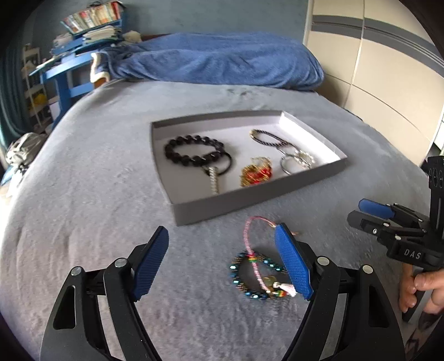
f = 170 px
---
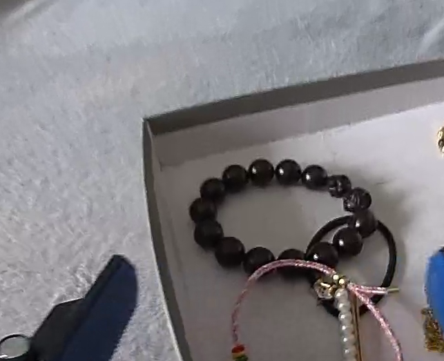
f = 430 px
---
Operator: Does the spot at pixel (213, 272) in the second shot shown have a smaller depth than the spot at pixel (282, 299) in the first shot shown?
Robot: nope
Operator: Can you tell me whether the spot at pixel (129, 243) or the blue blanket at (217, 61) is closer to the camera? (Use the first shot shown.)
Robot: spot at pixel (129, 243)
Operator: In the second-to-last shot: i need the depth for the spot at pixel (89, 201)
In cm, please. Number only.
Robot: 16.8
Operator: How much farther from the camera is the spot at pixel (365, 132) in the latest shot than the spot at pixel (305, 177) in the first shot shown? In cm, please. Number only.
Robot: 5.9
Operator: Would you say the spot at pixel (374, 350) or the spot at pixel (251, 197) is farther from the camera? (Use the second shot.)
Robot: spot at pixel (251, 197)
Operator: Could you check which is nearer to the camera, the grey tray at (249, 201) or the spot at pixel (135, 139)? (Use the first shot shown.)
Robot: grey tray at (249, 201)
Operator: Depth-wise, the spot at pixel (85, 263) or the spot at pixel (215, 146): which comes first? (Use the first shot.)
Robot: spot at pixel (85, 263)
